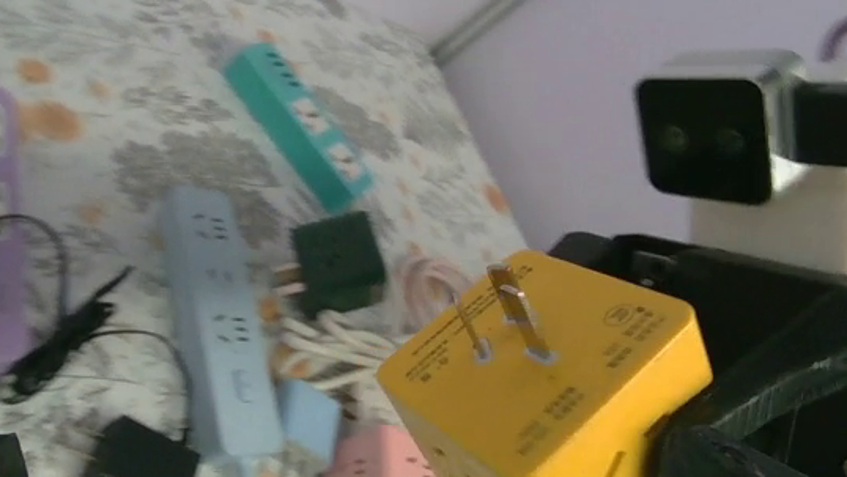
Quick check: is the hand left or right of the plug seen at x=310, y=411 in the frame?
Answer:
Right.
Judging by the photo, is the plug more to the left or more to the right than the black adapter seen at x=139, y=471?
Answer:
Right.
